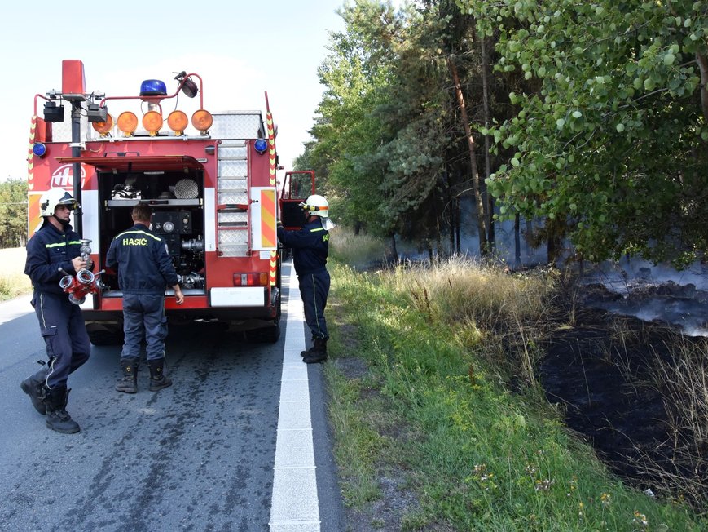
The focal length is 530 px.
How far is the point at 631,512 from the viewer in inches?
107

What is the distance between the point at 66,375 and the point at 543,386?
4.33m

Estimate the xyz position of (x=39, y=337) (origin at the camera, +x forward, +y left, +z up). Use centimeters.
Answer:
(768, 465, -105)

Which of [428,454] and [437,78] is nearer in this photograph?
[428,454]

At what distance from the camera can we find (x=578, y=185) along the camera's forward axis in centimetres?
455

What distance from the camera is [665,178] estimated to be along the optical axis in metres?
4.78

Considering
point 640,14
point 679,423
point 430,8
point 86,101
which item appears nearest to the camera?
point 640,14

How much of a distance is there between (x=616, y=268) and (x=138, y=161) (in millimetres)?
8304

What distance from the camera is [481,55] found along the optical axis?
12523 millimetres

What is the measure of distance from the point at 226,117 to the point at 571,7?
373cm

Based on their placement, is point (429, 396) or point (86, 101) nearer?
point (429, 396)

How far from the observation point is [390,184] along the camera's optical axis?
1409 centimetres

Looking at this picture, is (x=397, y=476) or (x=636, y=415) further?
(x=636, y=415)

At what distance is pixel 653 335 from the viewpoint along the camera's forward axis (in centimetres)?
614

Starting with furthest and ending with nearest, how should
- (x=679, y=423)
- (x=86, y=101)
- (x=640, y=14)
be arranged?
(x=86, y=101) > (x=679, y=423) > (x=640, y=14)

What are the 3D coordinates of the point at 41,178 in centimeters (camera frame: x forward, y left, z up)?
(571, 344, 96)

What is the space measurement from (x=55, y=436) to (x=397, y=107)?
1195cm

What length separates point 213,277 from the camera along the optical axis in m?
5.86

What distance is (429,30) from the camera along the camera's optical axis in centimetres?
1239

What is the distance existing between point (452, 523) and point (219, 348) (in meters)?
4.95

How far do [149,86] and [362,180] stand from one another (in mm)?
10002

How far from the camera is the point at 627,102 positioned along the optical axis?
368cm

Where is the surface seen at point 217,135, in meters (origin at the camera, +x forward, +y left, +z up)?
(5.94, 1.54, 1.47)
